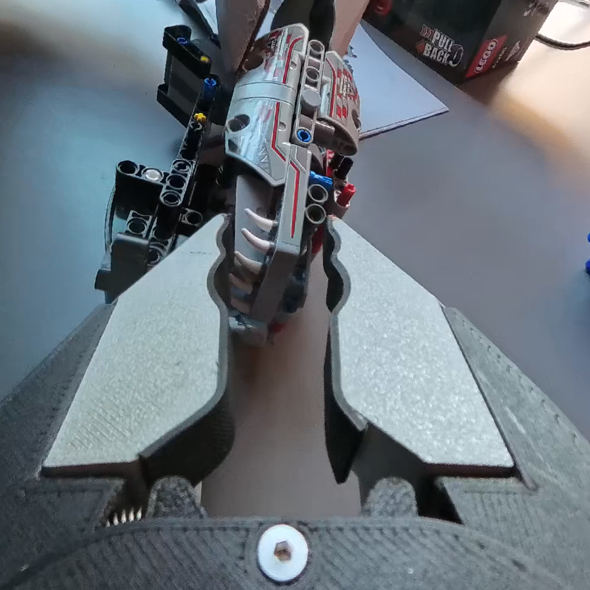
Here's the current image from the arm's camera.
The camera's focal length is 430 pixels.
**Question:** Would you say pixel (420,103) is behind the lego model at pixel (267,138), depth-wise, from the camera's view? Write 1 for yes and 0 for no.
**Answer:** 1

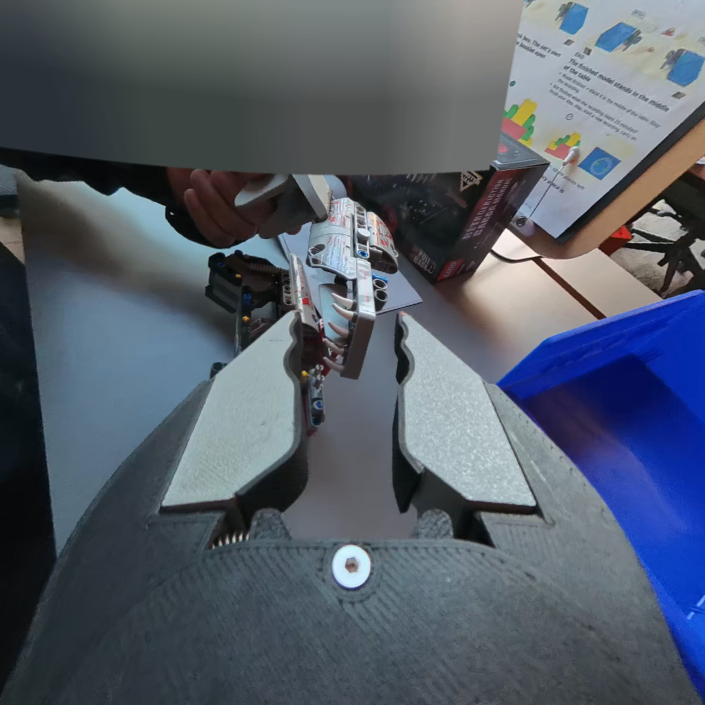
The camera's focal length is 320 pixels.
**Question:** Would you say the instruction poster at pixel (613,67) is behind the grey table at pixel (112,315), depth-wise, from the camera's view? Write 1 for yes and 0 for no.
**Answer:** 1

